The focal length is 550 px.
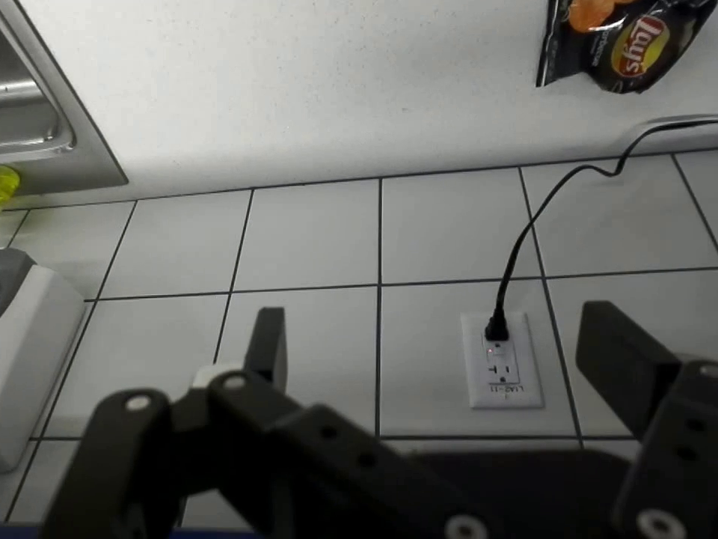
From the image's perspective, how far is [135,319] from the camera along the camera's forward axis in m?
0.728

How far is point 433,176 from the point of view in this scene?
32.41 inches

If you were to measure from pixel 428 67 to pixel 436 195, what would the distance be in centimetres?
18.6

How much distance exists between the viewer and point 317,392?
0.625m

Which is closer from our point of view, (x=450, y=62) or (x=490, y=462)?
(x=490, y=462)

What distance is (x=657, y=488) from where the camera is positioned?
0.078m

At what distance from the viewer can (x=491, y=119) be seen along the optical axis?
74.5 cm

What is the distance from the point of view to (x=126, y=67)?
69.3 cm

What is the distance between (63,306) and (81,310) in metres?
0.036

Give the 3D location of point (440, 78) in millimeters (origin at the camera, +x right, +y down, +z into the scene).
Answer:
(103, -242, 696)

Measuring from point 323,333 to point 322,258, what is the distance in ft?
0.399

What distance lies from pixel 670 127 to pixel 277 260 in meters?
0.548

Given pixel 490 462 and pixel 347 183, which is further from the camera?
pixel 347 183

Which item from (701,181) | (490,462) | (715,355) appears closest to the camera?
(490,462)

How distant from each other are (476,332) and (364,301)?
0.142 metres

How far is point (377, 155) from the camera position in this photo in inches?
31.50

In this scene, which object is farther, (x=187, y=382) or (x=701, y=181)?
(x=701, y=181)

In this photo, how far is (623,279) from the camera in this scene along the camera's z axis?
670 mm

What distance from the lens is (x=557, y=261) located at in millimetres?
697

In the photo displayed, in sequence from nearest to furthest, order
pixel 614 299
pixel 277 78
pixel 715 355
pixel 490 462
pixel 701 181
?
pixel 490 462 < pixel 715 355 < pixel 614 299 < pixel 277 78 < pixel 701 181

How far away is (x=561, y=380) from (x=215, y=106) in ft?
1.819

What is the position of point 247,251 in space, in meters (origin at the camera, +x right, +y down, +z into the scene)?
(-0.161, -0.025, 0.778)

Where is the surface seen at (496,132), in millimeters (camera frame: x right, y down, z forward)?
(189, -189, 763)
